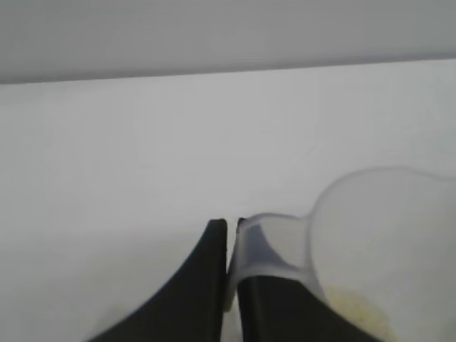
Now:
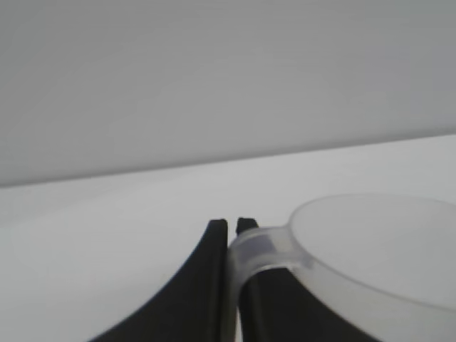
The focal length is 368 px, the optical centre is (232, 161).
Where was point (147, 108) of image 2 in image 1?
out of view
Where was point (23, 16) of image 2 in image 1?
out of view
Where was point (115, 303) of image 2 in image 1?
[2, 212]
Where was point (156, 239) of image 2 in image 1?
[68, 139]
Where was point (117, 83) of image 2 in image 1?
out of view
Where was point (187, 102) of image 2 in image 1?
out of view
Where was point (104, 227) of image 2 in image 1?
out of view
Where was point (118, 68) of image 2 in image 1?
out of view
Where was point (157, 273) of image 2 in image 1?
[66, 177]
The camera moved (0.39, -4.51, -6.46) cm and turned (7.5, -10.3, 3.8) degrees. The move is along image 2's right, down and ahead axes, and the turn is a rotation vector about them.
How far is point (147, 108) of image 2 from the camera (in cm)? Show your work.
Same point in image 1: out of view, so can't triangulate
Depth ≈ 39.4 cm
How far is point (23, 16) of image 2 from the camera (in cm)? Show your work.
Same point in image 1: out of view, so can't triangulate
Depth ≈ 32.7 cm
